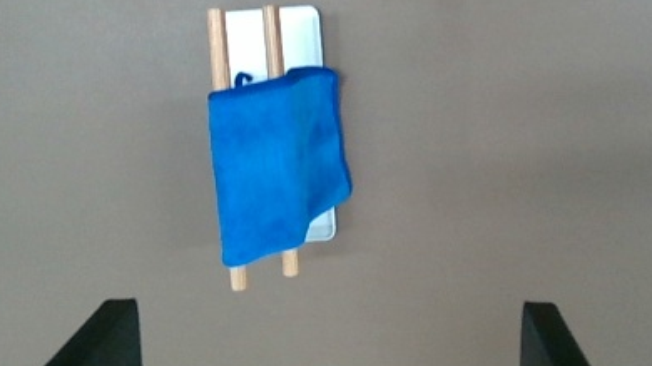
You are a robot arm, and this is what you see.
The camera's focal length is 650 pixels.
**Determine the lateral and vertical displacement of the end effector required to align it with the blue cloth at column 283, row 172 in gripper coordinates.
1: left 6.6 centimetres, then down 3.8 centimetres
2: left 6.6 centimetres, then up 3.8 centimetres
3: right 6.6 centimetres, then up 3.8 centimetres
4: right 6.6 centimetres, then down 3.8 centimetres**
1

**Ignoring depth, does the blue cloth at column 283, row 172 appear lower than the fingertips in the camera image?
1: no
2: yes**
1

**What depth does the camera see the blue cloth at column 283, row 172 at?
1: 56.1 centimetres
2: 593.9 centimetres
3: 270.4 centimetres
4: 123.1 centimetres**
1

